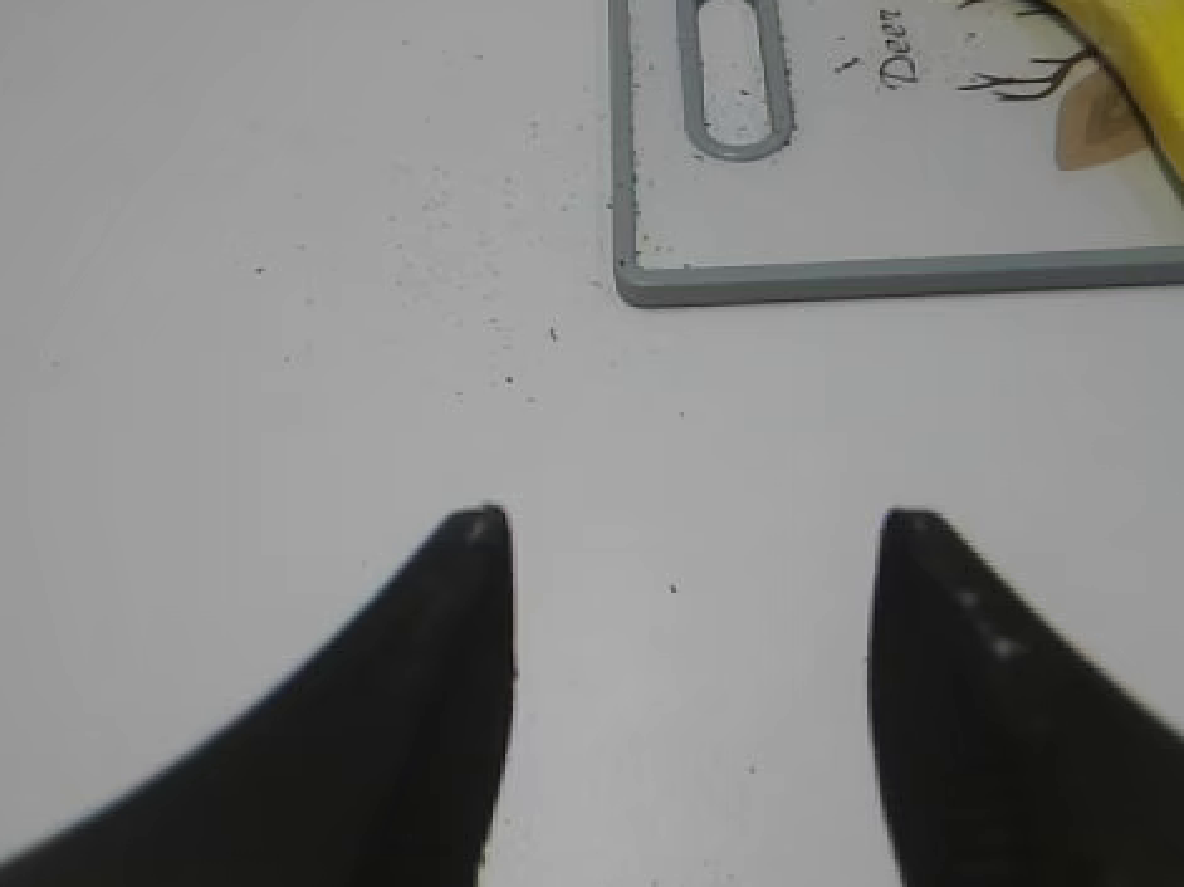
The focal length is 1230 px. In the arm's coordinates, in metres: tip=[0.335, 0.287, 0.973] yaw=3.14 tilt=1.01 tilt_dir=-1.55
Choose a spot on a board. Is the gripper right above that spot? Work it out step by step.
Board: at (994, 224)
Where the gripper would land: below the image
Error right in the image ≈ 0.097 m
Error up in the image ≈ 0.218 m
Image right, in the arm's axes = (cos(yaw), sin(yaw)) = (cos(3.14), sin(3.14)) = (-1.000, 0.002)
Image up, in the arm's axes = (-sin(yaw), cos(yaw)) = (-0.002, -1.000)
Move = error right · image right + error up · image up = 0.097 · (-1.000, 0.002) + 0.218 · (-0.002, -1.000) = (-0.097, -0.218) m
Goal = tip + move = (0.335, 0.287) + (-0.097, -0.218) = (0.238, 0.069) m
Length of the move = √((-0.097)² + (-0.218)²) = 0.239 m
Lined up (within 0.02 m)? 0.239 ≥ 0.02, so no
